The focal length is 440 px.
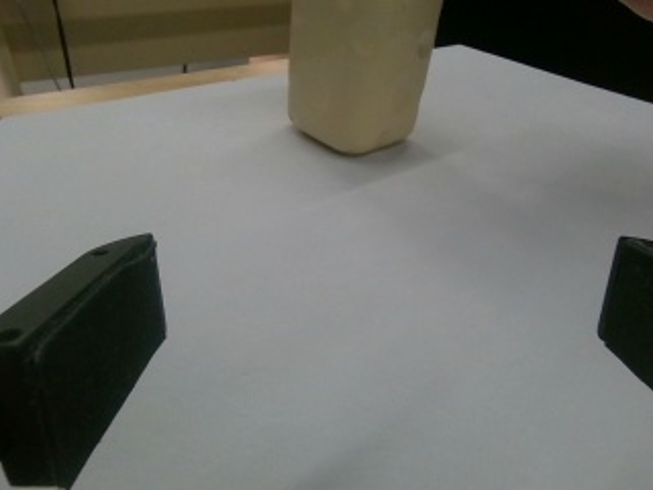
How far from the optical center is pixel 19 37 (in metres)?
1.255

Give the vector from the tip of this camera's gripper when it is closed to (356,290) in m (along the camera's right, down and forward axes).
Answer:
(0.003, 0.020, 0.106)

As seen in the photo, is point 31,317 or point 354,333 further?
point 354,333

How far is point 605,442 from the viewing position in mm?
164

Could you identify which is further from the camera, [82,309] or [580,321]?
[580,321]

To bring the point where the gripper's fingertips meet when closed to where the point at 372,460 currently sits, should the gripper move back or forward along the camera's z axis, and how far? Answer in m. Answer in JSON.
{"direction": "forward", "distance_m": 0.041}

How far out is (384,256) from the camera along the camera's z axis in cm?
24.2

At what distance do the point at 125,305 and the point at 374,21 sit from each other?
24.6 cm

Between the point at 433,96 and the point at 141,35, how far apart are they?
4.368ft

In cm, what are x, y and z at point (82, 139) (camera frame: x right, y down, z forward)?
(-17.2, -7.4, 31.4)

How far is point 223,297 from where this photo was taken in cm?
20.6

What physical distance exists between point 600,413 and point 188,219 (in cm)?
21.8

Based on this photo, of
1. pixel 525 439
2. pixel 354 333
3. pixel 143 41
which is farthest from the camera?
pixel 143 41

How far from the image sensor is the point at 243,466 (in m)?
0.147

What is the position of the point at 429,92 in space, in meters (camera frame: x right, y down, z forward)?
(0.111, -0.163, 0.473)

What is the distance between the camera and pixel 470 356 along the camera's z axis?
0.629ft

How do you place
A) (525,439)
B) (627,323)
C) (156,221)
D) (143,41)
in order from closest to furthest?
1. (627,323)
2. (525,439)
3. (156,221)
4. (143,41)

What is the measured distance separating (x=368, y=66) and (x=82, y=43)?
4.622ft

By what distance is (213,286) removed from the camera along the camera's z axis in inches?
8.30

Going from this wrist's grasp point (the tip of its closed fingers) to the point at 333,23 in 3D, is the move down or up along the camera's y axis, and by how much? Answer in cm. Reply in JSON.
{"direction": "up", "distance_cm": 14.3}

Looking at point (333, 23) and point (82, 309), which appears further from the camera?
point (333, 23)

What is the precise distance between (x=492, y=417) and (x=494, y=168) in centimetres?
22.3

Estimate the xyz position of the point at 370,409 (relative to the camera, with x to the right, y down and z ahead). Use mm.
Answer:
(17, 62, 168)

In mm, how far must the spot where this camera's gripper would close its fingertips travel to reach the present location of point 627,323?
56

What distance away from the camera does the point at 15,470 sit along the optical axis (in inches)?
2.46

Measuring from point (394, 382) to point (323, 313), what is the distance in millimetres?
46

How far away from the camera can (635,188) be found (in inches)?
13.18
